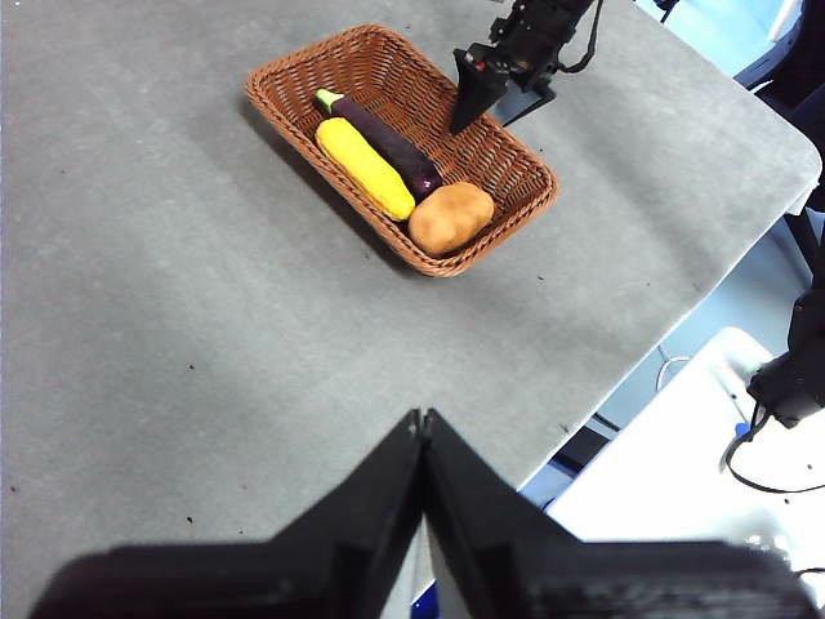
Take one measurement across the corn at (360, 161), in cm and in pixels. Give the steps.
Actual span ~ 12.6 cm
Edges: (321, 122), (411, 212)
Apparent span = sqrt((411 - 321)**2 + (212 - 122)**2) = 127 px
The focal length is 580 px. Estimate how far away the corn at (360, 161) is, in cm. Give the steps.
Distance from the camera = focal length * actual span / apparent span = 580 * 12.6 / 127 = 57.5 cm
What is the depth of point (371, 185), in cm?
55.6
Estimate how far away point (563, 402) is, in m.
0.545
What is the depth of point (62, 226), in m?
0.524
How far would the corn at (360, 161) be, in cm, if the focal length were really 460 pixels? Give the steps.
Distance from the camera = focal length * actual span / apparent span = 460 * 12.6 / 127 = 45.6 cm
